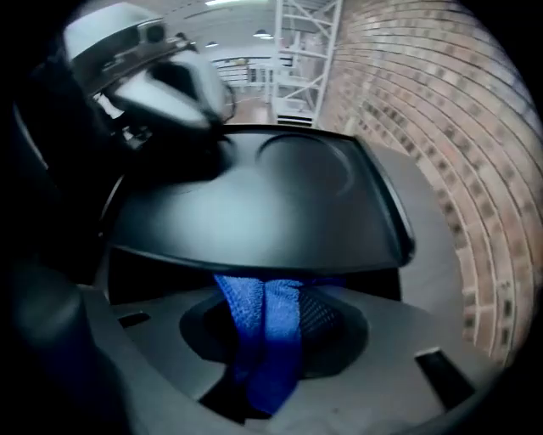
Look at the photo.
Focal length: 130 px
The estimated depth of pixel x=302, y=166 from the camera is 0.100 m.
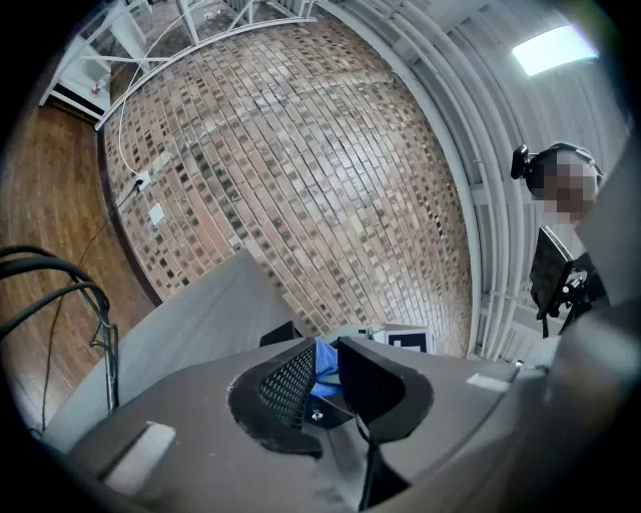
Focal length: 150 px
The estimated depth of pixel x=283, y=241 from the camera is 0.760 m.
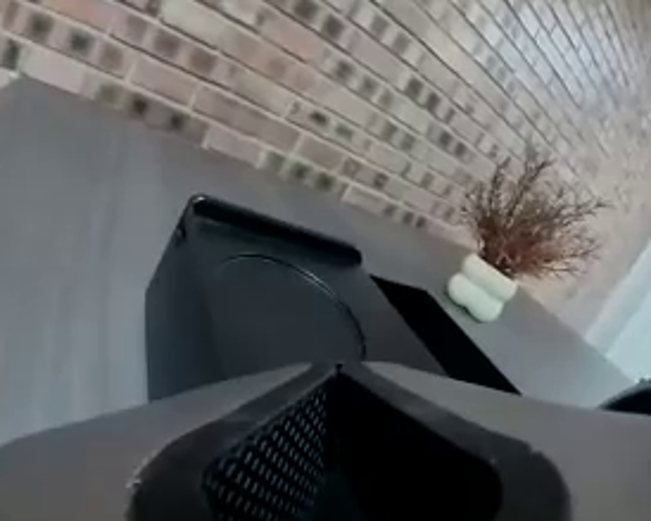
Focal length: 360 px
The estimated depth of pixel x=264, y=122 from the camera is 0.672 m.
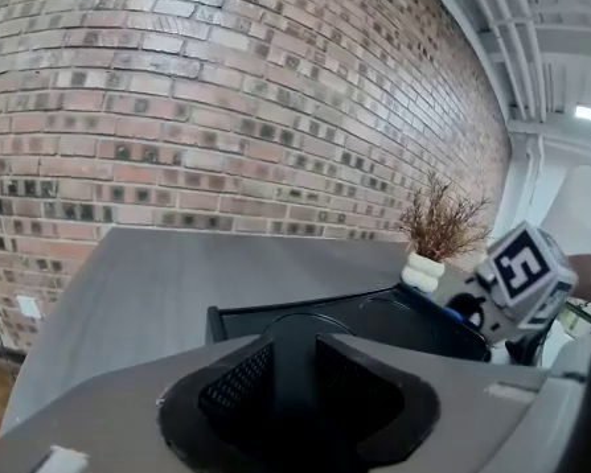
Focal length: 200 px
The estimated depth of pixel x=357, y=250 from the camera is 0.640 m.
